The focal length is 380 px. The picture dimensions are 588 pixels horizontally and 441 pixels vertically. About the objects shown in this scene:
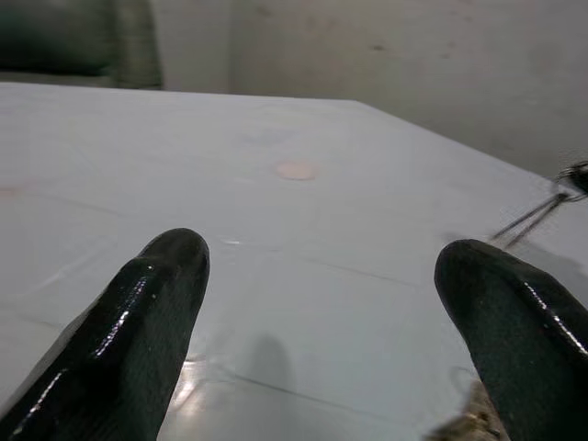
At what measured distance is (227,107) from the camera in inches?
30.04

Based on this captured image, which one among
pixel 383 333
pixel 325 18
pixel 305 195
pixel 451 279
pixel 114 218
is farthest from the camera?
pixel 325 18

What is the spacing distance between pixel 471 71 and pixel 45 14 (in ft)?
3.624

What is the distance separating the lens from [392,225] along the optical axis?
0.347 meters

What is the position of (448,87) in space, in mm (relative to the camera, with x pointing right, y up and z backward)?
(358, 307, -857)

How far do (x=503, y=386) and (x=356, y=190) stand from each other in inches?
13.39

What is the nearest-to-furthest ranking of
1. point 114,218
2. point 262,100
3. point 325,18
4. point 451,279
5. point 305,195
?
point 451,279 → point 114,218 → point 305,195 → point 262,100 → point 325,18

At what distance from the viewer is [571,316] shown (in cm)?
6.3

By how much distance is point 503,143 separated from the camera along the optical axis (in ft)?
2.808

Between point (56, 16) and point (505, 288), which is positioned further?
point (56, 16)

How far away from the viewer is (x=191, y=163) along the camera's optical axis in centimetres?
40.5

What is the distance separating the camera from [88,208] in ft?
0.966

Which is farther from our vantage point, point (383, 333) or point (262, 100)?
point (262, 100)

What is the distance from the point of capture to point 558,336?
0.201ft

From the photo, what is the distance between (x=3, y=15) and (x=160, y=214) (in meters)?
1.028

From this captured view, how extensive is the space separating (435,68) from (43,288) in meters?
0.894

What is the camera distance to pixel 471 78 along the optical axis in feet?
2.780

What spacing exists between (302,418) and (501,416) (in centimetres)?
11.1

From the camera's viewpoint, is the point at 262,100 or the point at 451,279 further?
the point at 262,100

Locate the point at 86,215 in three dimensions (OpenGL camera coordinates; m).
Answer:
(-0.163, 0.002, -0.285)

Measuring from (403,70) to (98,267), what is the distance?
0.860 m

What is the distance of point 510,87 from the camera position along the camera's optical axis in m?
0.843

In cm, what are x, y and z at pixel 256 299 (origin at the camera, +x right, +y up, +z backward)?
(-2.4, -5.1, -23.0)
